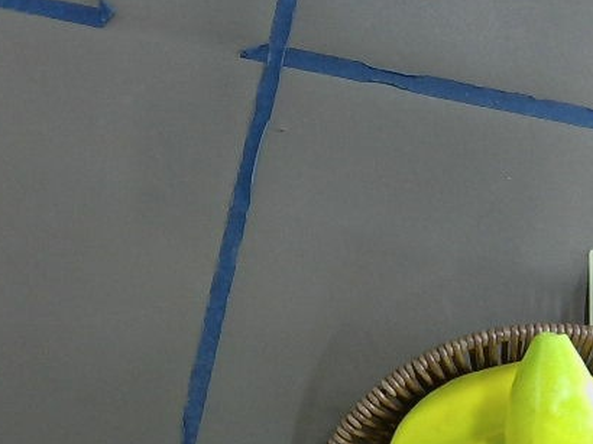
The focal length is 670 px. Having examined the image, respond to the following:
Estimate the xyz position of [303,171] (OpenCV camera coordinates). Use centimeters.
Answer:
(0.3, -2.6, 34.2)

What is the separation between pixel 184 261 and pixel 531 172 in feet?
0.596

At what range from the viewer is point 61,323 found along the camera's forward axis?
346 mm

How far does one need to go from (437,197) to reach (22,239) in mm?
215

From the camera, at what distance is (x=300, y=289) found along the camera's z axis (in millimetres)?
339

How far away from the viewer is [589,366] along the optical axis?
30.2cm

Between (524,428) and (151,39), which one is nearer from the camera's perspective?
(524,428)

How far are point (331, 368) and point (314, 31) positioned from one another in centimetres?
17.2

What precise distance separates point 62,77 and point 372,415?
231 mm

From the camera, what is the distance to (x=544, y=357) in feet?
0.789

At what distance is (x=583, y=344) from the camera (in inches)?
11.39

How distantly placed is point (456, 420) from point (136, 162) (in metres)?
0.200

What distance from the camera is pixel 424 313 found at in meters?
0.335

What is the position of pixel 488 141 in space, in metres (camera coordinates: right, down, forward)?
(0.097, -0.041, 0.338)

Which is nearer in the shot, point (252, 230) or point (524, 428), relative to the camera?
point (524, 428)

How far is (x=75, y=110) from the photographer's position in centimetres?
35.0

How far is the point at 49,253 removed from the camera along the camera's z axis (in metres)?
0.348

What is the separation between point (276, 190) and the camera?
34.2cm

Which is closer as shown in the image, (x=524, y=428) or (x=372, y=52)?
(x=524, y=428)

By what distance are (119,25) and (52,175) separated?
8.5 centimetres

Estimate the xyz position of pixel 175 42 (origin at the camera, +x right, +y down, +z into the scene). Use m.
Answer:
(-0.062, -0.093, 0.349)
